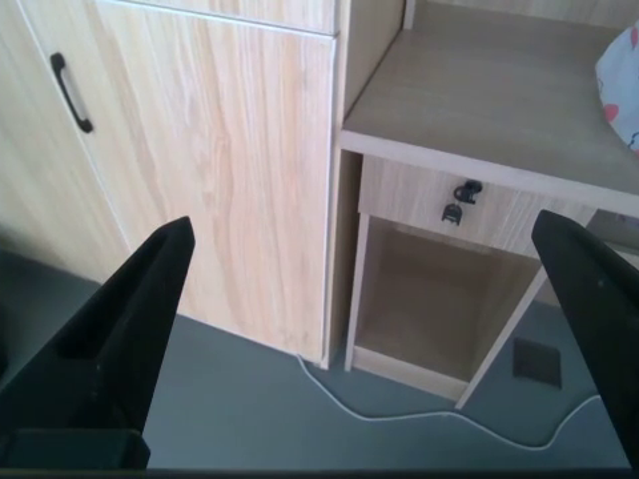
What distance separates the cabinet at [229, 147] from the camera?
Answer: approx. 63.3 cm
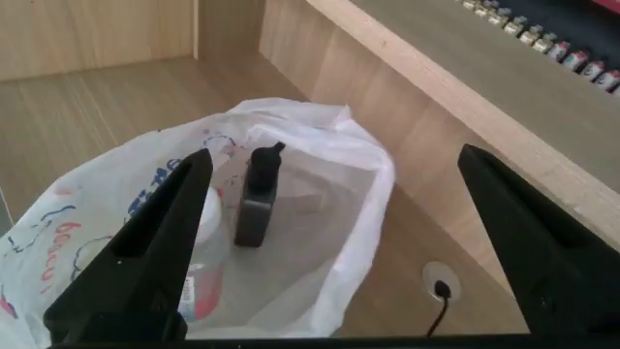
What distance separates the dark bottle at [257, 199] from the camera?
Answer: approx. 32.2 cm
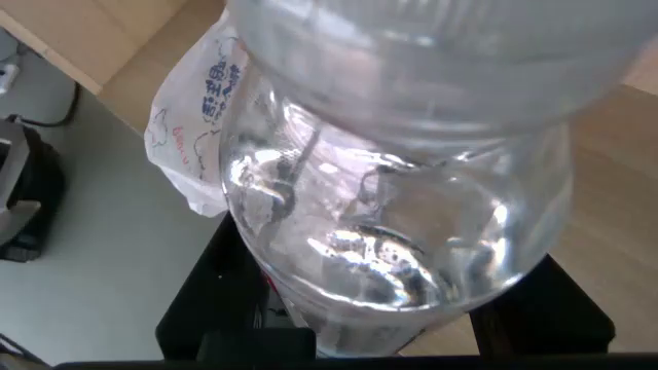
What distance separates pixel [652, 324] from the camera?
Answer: approx. 36.3 cm
